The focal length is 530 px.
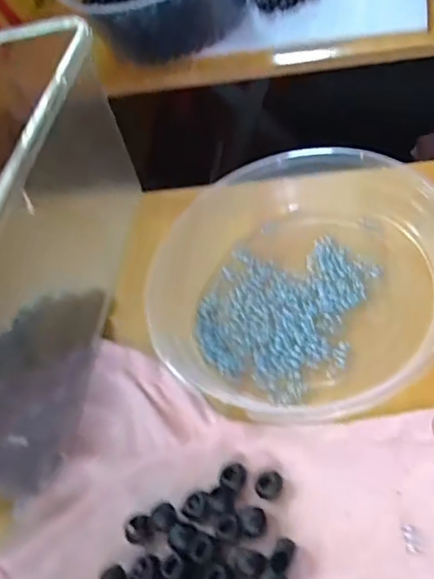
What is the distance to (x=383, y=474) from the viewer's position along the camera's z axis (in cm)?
28.0

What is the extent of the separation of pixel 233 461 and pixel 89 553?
3.61 inches

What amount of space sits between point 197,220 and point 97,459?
19.0 centimetres

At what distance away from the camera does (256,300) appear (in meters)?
0.367

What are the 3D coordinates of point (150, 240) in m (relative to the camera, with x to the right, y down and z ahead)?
(-0.050, -0.039, 0.438)

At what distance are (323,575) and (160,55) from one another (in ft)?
1.907

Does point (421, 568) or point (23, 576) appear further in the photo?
point (23, 576)

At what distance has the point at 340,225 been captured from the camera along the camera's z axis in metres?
0.392

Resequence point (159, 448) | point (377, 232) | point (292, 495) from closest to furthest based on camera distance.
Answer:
point (292, 495)
point (159, 448)
point (377, 232)

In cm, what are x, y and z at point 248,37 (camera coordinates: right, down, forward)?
(4.2, -30.9, 64.7)

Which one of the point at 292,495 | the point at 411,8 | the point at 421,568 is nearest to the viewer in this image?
the point at 421,568

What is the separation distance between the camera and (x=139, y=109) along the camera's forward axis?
2.772 feet

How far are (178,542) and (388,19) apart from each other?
608 millimetres

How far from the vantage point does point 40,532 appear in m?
0.326

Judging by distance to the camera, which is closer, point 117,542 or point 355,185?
point 117,542

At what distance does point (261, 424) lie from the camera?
0.315 meters

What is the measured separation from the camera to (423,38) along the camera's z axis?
1.835ft

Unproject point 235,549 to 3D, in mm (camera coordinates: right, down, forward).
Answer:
(12, 137, 283)

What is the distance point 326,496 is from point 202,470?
0.239 feet

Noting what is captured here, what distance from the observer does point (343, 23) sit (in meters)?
0.624

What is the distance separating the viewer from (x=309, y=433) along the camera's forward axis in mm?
304

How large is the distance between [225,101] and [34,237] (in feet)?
1.689

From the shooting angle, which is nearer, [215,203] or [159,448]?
[159,448]
